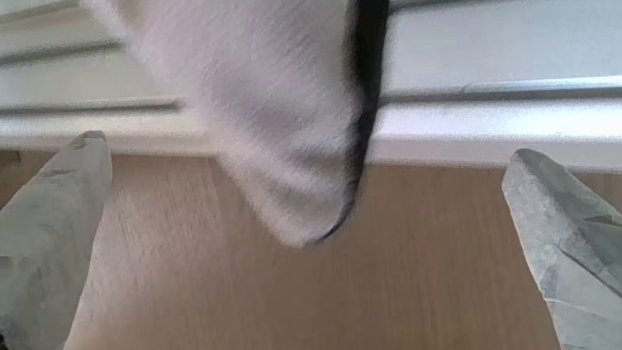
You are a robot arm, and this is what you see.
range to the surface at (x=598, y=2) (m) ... 0.218
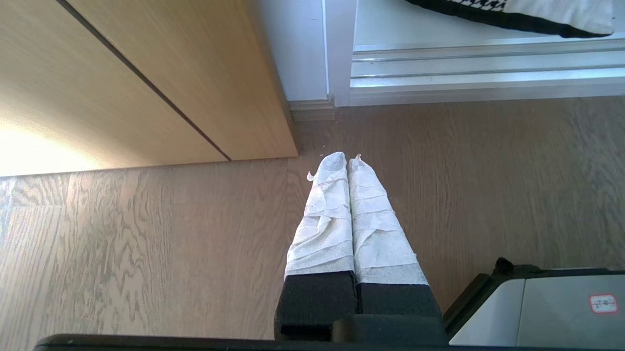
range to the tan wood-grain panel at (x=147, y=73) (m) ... 0.394
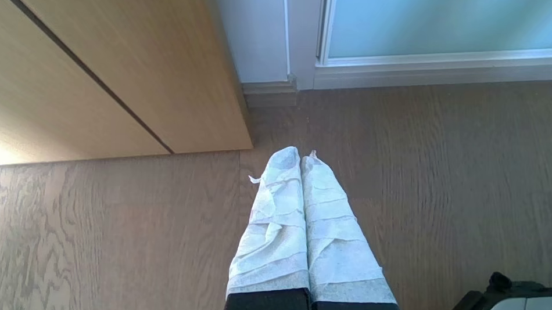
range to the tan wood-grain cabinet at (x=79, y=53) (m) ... 0.402
